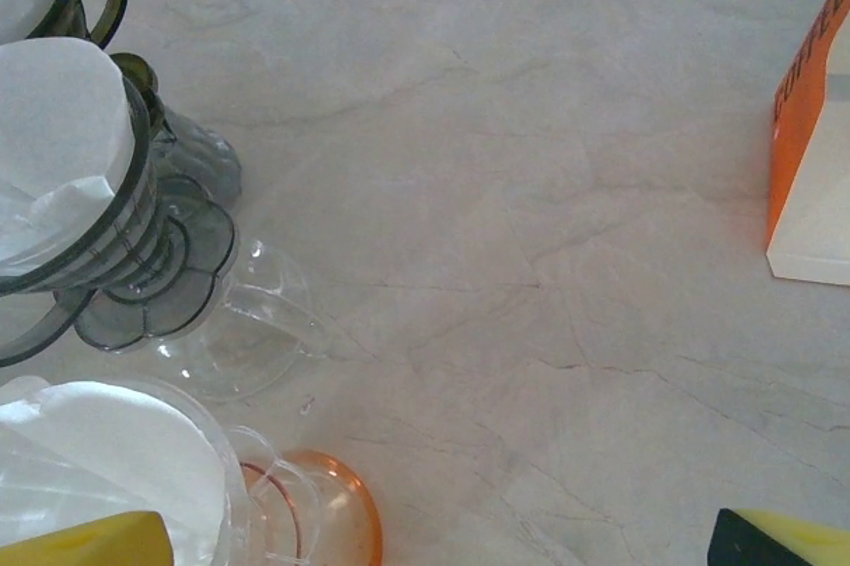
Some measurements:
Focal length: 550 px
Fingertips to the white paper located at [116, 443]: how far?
129 mm
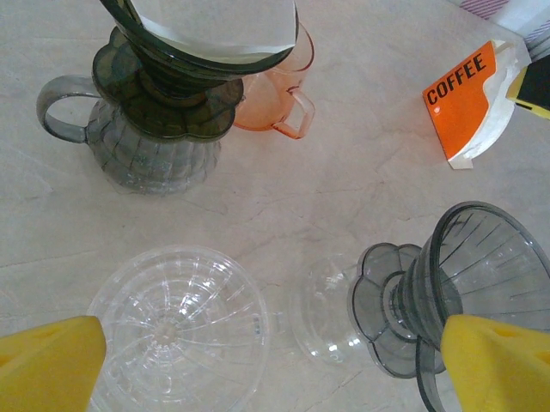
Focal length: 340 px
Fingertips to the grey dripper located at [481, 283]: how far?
184 mm
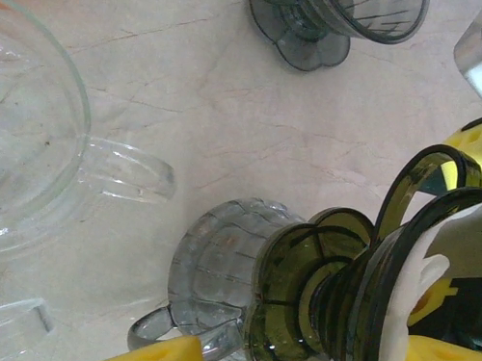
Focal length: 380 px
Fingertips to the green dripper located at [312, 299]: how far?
76 mm
